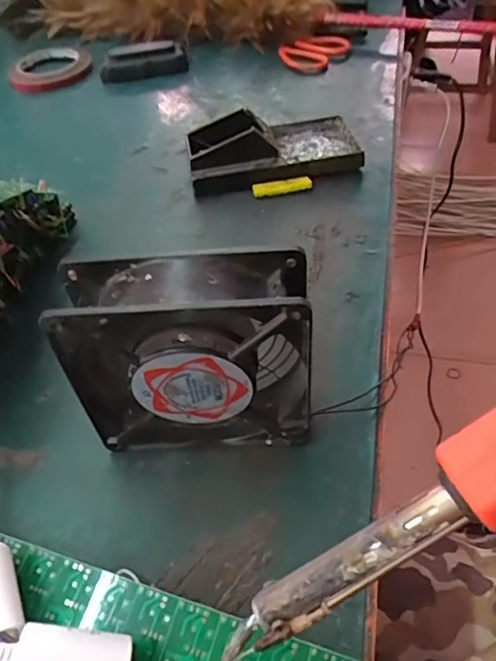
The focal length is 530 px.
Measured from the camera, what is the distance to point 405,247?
1.449 metres

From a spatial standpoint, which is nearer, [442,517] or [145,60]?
[442,517]

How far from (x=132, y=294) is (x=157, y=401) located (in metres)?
0.064

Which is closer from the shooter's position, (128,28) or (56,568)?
(56,568)

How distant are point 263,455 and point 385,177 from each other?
11.81 inches

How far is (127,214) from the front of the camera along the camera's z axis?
486 mm

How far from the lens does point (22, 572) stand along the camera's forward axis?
0.845 feet

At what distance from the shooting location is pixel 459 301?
1492 mm

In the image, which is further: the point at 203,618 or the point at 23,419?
the point at 23,419

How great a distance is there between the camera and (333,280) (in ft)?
1.324

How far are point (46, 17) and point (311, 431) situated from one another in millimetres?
805

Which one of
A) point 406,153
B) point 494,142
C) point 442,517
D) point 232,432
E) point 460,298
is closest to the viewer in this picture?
point 442,517

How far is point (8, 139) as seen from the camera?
1.993ft

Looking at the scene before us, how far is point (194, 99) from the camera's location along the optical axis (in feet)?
2.051

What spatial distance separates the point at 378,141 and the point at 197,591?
430 millimetres

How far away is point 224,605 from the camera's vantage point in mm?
256

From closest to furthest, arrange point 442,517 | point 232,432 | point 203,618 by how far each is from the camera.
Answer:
point 442,517 < point 203,618 < point 232,432

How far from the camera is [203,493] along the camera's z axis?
0.293 meters

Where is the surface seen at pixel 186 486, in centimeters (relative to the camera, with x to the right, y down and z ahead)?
(-3.5, 8.8, 29.8)

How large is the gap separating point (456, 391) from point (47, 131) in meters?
1.035

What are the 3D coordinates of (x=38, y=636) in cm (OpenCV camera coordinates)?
(-8.4, 12.3, 21.2)

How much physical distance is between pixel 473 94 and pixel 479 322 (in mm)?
777

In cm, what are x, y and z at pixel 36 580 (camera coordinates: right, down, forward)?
(-10.2, 12.1, 25.5)
